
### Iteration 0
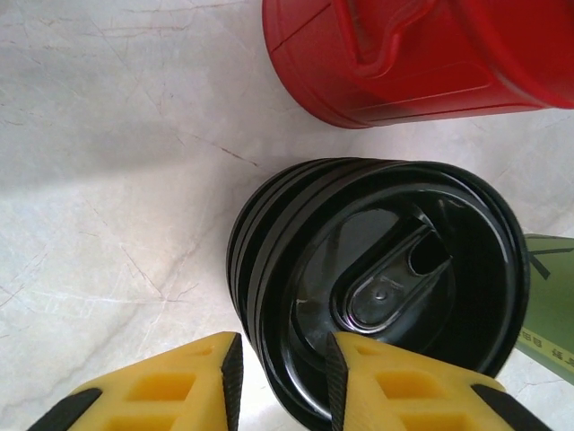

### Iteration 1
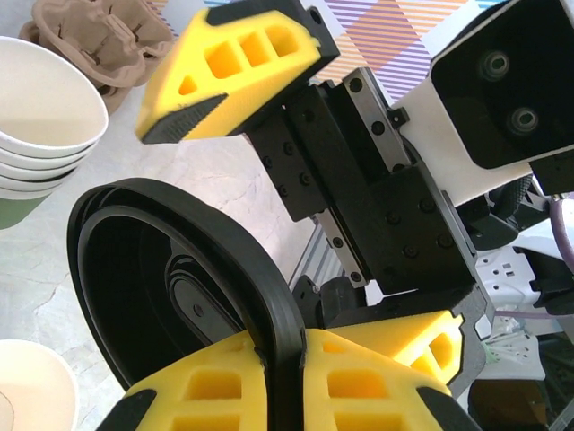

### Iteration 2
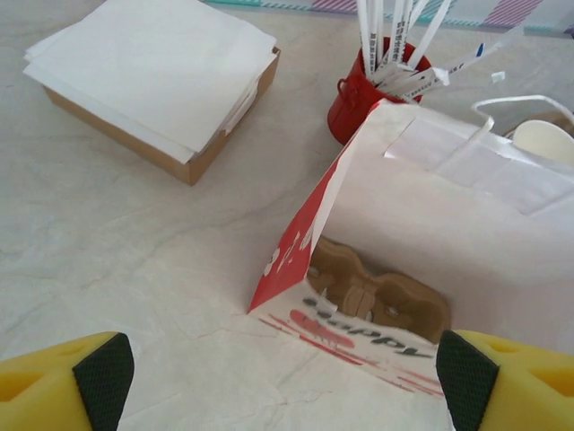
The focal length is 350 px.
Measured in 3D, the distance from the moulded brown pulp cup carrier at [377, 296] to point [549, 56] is 24.6 in.
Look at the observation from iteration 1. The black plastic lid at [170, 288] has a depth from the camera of 5.0 in.
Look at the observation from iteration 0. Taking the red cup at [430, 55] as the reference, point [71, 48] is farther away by 1.7 in.
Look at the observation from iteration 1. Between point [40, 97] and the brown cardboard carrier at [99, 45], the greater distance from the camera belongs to the brown cardboard carrier at [99, 45].
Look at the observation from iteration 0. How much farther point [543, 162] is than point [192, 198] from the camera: 2.9 in.
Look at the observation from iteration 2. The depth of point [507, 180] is 8.8 in.
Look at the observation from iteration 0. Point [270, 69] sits 5.9 in from the camera.
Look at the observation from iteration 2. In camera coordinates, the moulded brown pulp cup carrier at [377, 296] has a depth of 16.1 in.
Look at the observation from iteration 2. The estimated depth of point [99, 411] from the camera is 3.1 in.
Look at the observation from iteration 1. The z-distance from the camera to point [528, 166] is 4.6 in.
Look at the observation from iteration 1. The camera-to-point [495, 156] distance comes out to 4.6 in.
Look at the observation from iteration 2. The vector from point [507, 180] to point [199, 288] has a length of 12.0 in.
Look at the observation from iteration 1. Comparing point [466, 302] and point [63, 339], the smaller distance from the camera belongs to point [466, 302].
